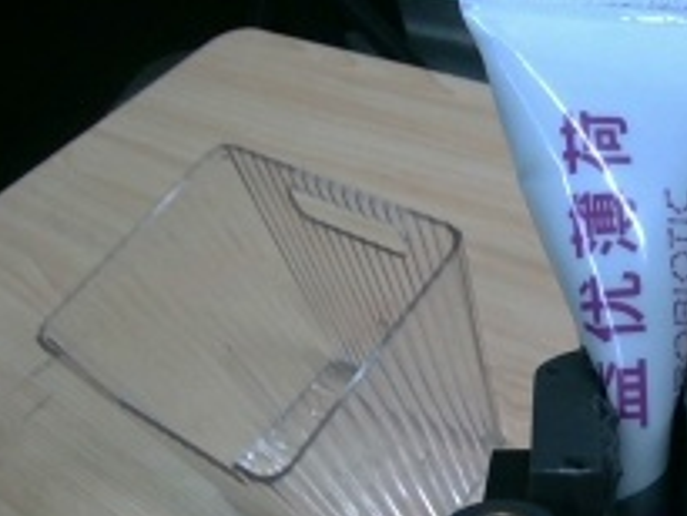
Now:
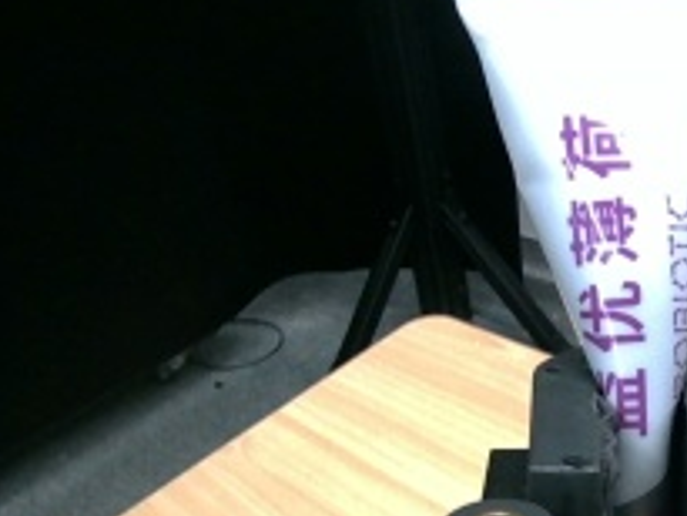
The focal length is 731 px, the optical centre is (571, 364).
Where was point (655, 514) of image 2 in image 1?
moved
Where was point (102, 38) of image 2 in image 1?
out of view
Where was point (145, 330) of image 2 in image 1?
[16, 127]
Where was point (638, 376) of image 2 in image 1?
moved
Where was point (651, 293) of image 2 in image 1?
moved
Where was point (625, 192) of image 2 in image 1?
moved
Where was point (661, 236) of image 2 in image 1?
moved
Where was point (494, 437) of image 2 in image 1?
[291, 123]
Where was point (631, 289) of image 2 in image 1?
moved
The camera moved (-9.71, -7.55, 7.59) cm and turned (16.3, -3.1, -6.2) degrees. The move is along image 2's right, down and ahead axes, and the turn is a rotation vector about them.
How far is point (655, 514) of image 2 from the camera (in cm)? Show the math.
In image 1: it moved, so can't triangulate
Depth by eye ~ 9.5 cm
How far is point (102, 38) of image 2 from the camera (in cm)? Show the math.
In image 1: out of view, so can't triangulate
Depth by eye ~ 113.0 cm
